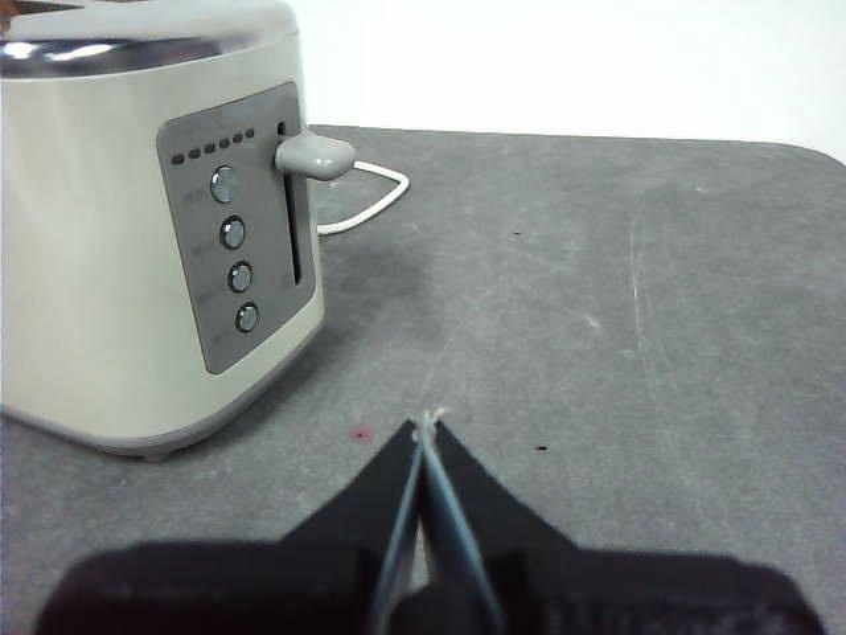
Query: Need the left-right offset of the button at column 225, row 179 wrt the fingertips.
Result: left 8.2 cm
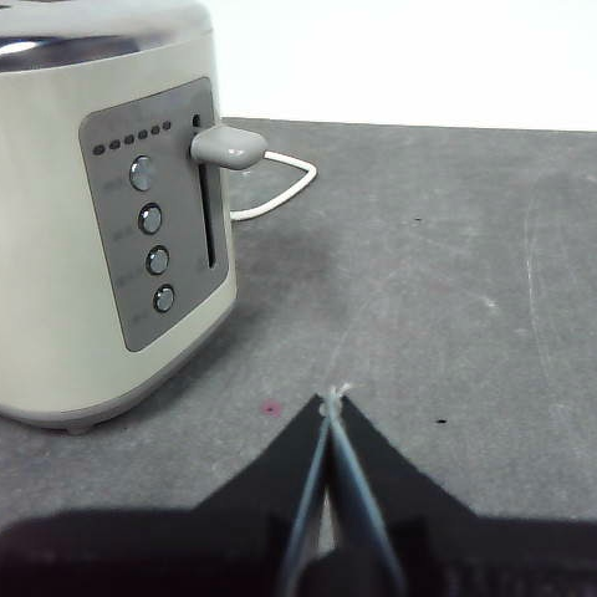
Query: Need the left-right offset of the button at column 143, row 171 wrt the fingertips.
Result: left 8.2 cm
